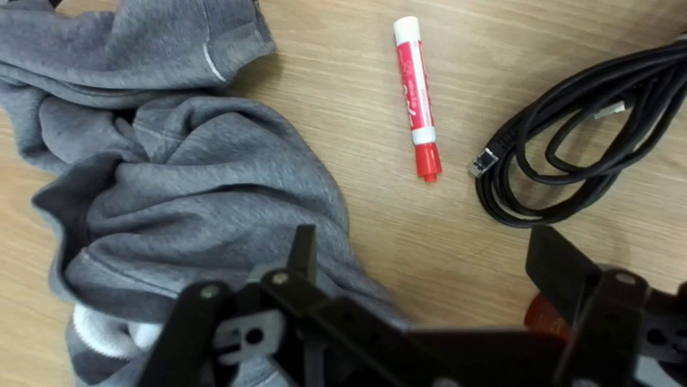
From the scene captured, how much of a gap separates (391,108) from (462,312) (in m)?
0.160

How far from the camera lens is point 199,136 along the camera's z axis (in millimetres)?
255

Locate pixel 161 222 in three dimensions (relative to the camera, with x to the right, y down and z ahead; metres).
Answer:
(-0.122, 0.019, 0.260)

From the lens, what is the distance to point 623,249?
0.272 m

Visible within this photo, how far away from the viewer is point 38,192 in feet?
0.858

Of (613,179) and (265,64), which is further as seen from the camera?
(265,64)

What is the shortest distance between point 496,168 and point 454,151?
3.3cm

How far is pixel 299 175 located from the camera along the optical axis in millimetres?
262

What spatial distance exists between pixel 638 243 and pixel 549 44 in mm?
150

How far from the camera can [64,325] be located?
1.170ft

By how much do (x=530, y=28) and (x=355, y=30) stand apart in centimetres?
12.5

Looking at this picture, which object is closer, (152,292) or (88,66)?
(152,292)

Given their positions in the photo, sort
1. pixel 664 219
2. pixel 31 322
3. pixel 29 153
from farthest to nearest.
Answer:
pixel 31 322 > pixel 29 153 > pixel 664 219

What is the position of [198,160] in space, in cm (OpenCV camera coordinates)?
(-9.6, -2.2, 25.6)

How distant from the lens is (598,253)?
27.5cm

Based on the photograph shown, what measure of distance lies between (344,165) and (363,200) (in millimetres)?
31

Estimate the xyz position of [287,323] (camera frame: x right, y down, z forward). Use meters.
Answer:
(-0.016, 0.034, 0.105)

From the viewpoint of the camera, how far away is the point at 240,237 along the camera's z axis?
25.7 centimetres

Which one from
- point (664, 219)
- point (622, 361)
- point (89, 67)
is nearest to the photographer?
point (622, 361)

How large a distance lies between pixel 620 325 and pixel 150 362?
0.103 meters

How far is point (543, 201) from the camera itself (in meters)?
0.280

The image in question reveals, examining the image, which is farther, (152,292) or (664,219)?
(664,219)

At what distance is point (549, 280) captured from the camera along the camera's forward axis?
0.142 m
